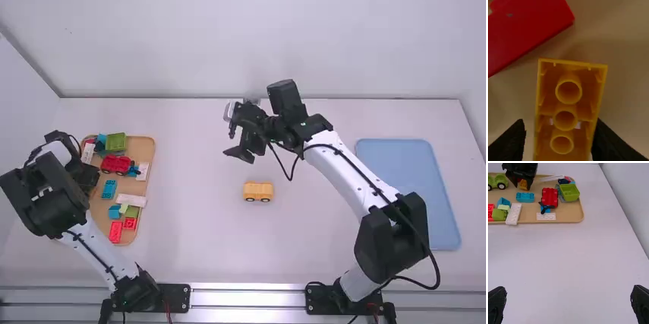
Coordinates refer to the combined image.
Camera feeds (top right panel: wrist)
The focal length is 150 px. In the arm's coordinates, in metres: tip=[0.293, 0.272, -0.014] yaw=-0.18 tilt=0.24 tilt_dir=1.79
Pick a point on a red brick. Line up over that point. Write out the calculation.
Red brick: at (520, 26)
Spot straight below the gripper: (557, 125)
Offset right in the image ~ -0.014 m
Offset up in the image ~ 0.060 m
Image right, in the arm's axes = (cos(yaw), sin(yaw)) = (cos(-0.18), sin(-0.18)) = (0.984, -0.179)
Image up, in the arm's axes = (-sin(yaw), cos(yaw)) = (0.179, 0.984)
Move = offset right * image right + offset up * image up = -0.014 * (0.984, -0.179) + 0.060 * (0.179, 0.984) = (-0.003, 0.062) m
New position = tip + move = (0.293, 0.272) + (-0.003, 0.062) = (0.290, 0.334) m
Length of the move = sqrt((-0.003)**2 + 0.062**2) = 0.062 m
Lined up already (within 0.02 m)? 0.062 >= 0.02, so no
